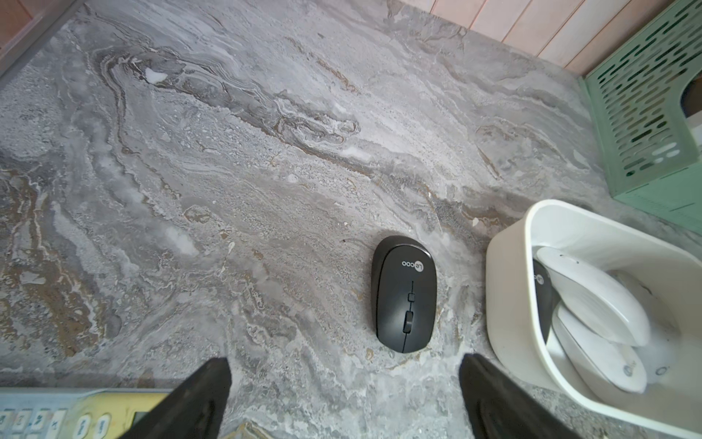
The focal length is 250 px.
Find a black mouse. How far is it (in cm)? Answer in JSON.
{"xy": [403, 271], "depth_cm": 21.2}
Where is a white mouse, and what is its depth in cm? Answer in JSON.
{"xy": [603, 304], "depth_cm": 22.0}
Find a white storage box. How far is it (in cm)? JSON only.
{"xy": [557, 224], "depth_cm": 25.2}
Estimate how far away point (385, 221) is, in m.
0.260
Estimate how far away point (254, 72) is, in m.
0.291
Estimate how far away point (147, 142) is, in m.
0.231
